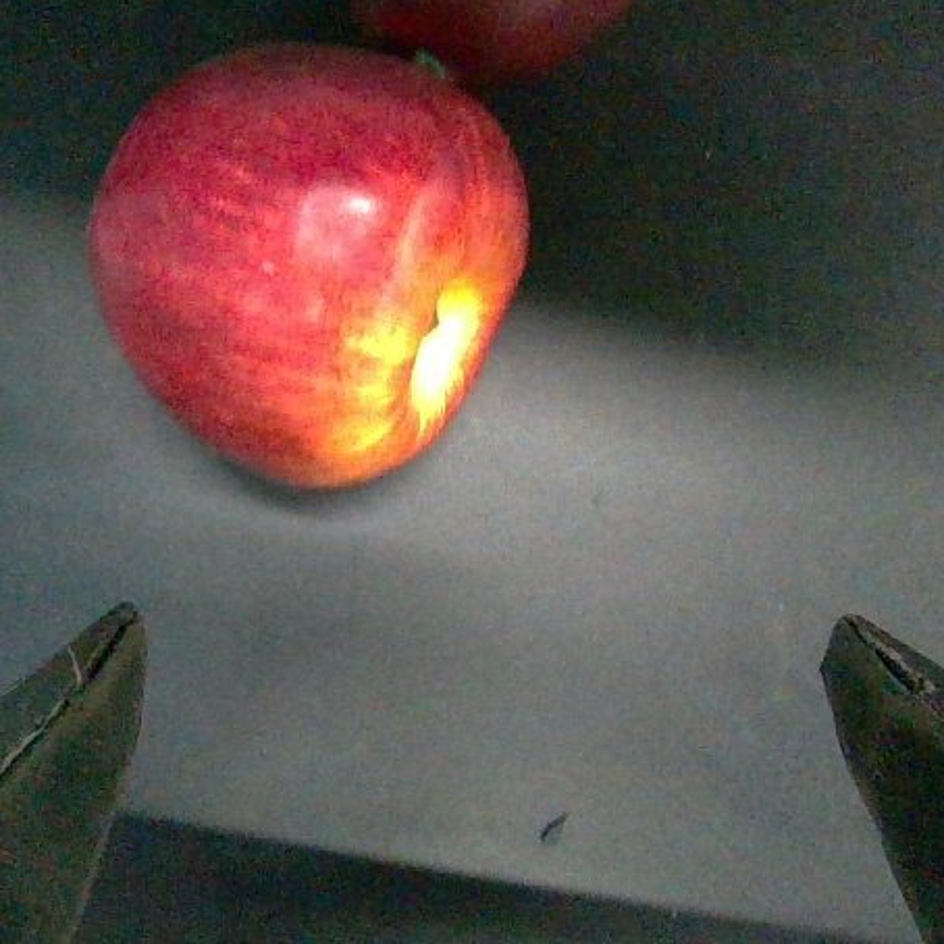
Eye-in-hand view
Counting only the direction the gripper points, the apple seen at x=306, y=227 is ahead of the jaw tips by 5 cm.
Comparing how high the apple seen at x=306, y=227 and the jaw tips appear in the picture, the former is higher.
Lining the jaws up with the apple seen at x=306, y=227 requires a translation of 2 cm to the left and 4 cm up.
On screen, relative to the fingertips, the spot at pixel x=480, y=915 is lower.
